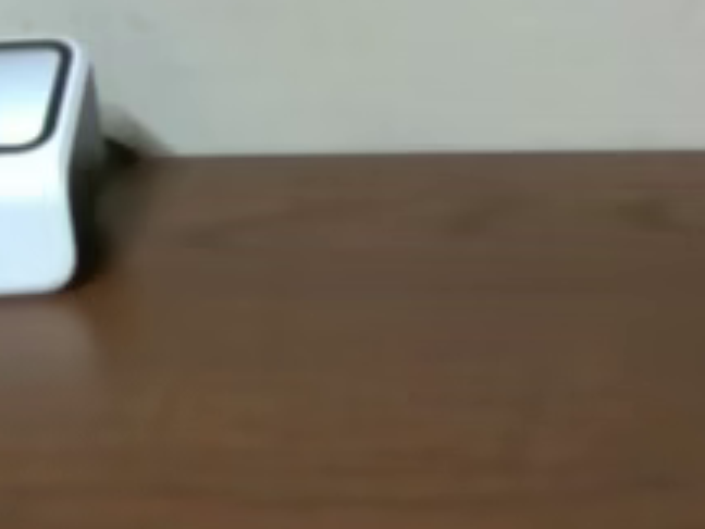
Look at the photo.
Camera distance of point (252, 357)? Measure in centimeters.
~44cm

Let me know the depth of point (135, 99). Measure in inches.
~24in

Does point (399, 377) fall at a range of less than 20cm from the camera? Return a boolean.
false

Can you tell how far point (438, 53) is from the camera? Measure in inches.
~23in

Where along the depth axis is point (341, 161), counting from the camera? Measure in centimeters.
~61cm

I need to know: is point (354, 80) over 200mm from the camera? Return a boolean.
true

